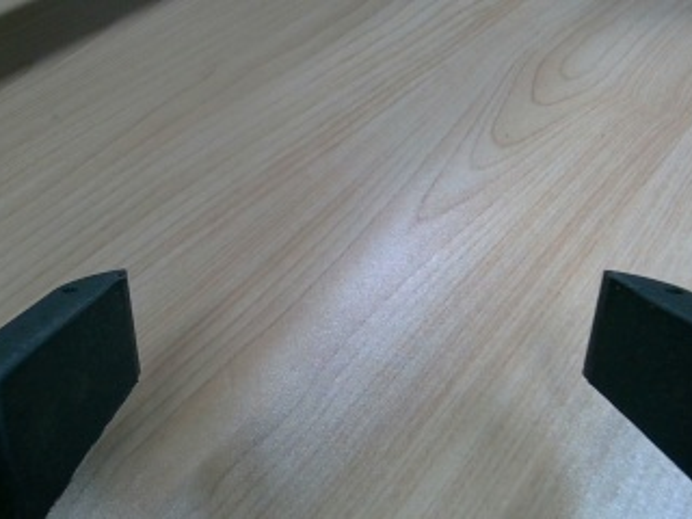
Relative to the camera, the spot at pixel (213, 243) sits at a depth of 16.3 cm.
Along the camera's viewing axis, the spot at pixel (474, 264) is 15.4 cm out.
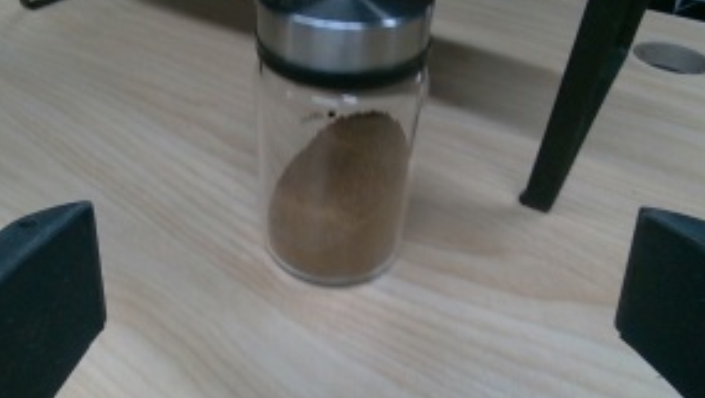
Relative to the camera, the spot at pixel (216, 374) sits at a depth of 14.9 cm.
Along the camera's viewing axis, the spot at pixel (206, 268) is 17.7 cm out.
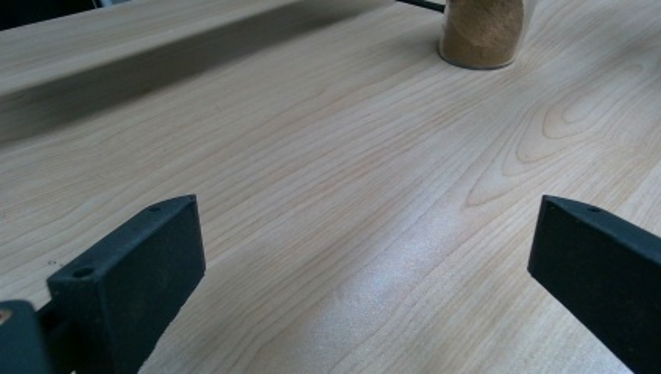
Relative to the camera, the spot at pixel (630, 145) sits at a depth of 20.6 cm.
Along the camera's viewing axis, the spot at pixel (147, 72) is 30.4 cm out.
